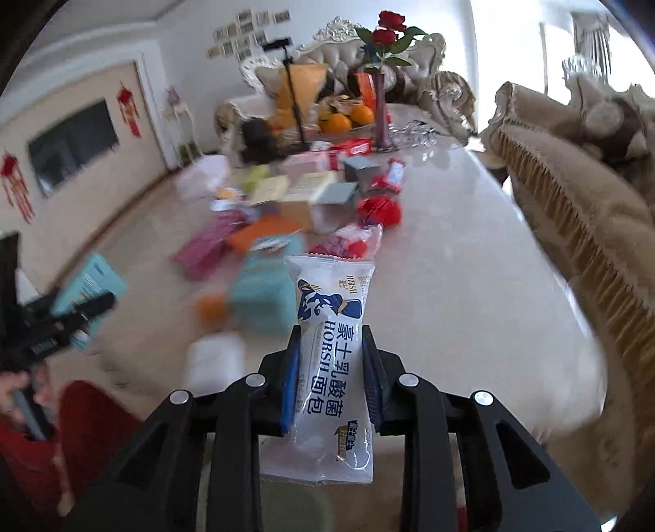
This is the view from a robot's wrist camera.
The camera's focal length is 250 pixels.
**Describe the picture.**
A black gripper holds a white packet over a pale table piled with colourful boxes, with ornate sofas around it and a second gripper at the left.

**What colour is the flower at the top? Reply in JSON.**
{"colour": "red"}

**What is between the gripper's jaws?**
a white snack packet

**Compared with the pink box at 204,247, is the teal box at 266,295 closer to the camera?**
Yep.

